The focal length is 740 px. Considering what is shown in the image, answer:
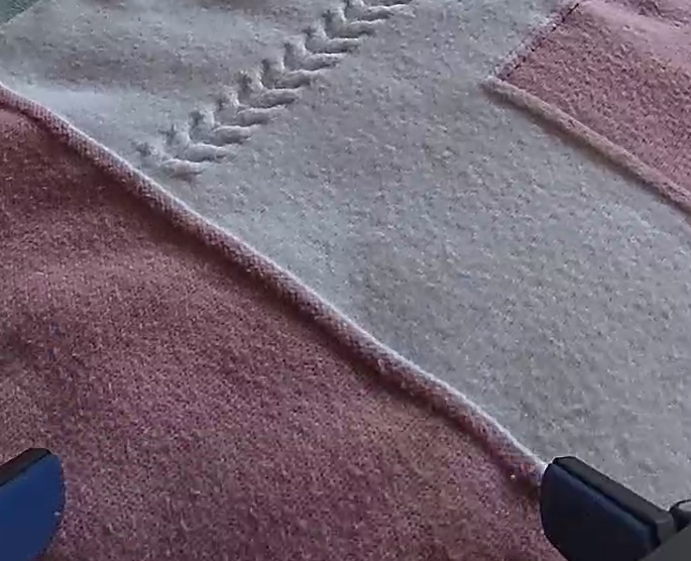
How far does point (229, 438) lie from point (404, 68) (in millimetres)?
134

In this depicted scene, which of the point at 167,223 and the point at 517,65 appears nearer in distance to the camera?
the point at 167,223

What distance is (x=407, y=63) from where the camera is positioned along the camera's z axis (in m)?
0.236

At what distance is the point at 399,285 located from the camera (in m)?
0.190

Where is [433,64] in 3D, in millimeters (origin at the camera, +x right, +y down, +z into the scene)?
(29, -71, 236)

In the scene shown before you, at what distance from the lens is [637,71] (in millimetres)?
238

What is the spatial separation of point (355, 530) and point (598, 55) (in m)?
0.182

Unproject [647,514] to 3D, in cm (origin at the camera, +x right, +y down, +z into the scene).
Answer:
(4.4, 3.4, 9.7)

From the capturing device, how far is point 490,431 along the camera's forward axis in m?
0.168

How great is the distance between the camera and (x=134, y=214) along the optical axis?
201mm

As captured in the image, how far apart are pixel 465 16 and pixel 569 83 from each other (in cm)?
4.5

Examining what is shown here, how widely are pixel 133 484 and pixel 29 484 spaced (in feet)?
0.153

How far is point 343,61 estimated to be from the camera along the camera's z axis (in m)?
0.236

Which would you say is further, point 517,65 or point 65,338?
point 517,65

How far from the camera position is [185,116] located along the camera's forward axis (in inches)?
8.75

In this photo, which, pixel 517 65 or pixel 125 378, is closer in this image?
pixel 125 378

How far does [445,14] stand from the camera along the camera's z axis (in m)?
0.248

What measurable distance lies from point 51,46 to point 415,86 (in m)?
0.129

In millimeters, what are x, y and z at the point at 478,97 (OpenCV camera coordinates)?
(43, -58, 228)

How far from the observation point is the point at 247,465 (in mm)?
162

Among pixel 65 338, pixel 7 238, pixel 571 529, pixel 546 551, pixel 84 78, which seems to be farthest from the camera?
pixel 84 78

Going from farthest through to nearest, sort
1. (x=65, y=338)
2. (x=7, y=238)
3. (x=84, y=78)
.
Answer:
1. (x=84, y=78)
2. (x=7, y=238)
3. (x=65, y=338)

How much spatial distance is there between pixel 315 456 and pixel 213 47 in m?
0.147
